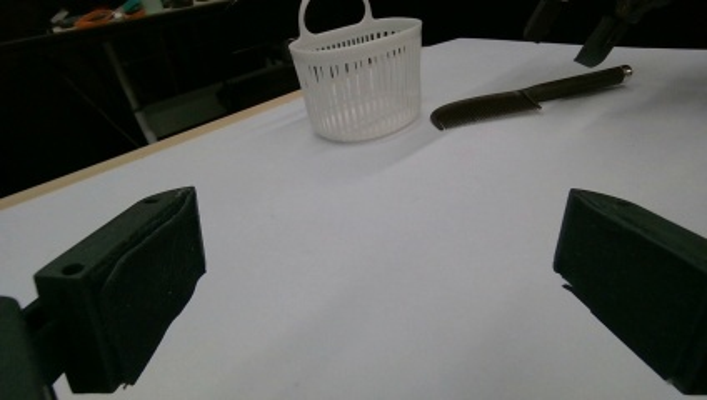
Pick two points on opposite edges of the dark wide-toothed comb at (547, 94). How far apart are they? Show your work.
True size ≈ 22.0 cm
Edges: (431, 119), (628, 77)
Apparent size = √((628 - 431)² + (119 - 77)²) = 201 px
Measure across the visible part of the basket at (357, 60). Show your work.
True size ≈ 12.1 cm
Edges: (297, 70), (419, 70)
Apparent size = 419 - 297 = 122 px
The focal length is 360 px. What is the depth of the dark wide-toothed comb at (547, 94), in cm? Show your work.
Depth = focal length · true size / apparent size = 360 · 22.0 / 201 = 39.4 cm
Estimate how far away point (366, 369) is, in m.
0.169
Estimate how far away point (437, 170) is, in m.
0.308
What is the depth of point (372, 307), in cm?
19.8
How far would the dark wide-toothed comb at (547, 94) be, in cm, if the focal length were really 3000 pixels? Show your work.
Depth = focal length · true size / apparent size = 3000 · 22.0 / 201 = 328.4 cm
